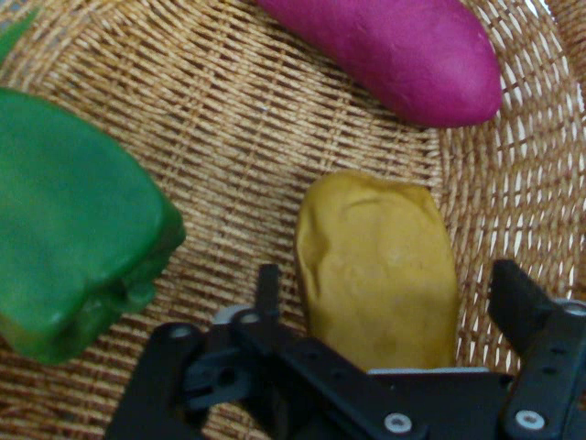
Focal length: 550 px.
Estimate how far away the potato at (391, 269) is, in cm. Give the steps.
Physical size: about 5.1 cm
Edges: (299, 272), (454, 268)
Size in pixels = sqrt((454 - 299)^2 + (272 - 268)^2) = 155 px
Depth = focal length * physical size / size in pixels = 550 * 5.1 / 155 = 18.1 cm
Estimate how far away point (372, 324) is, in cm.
17.5
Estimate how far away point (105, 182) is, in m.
0.164
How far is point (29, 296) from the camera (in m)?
0.152
